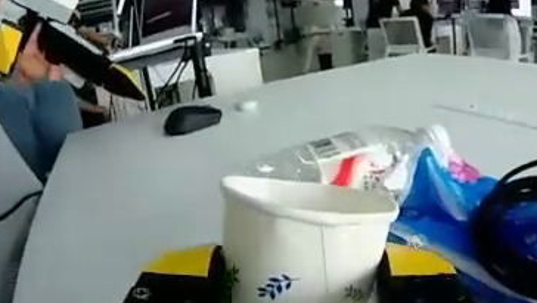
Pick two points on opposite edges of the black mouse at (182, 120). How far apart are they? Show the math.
Actual size ≈ 9.3 cm
Endpoints: (163, 127), (217, 109)
Size in pixels = √((217 - 163)² + (127 - 109)²) = 57 px
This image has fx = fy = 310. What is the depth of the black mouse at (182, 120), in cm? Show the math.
Depth = focal length · actual size / size in pixels = 310 · 9.3 / 57 = 50.6 cm
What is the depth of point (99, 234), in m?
0.219
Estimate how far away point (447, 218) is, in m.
0.170
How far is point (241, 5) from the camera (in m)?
5.135
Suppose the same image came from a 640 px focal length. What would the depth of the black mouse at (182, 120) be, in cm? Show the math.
Depth = focal length · actual size / size in pixels = 640 · 9.3 / 57 = 104.4 cm
